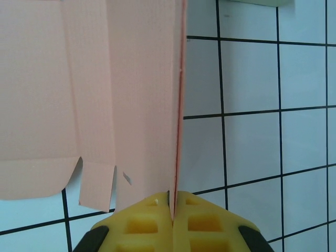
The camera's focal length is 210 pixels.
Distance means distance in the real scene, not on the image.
Q: Between the spot at <248, 145> and the spot at <264, 32>, how far is it?
A: 16.3 centimetres.
Q: Figure out the depth difference between the spot at <70, 153> and the closer spot at <132, 214>
A: 12.2 centimetres.
Q: Camera-wise, the spot at <248, 145> or the spot at <124, 211>, which is closer?
A: The spot at <124, 211>.
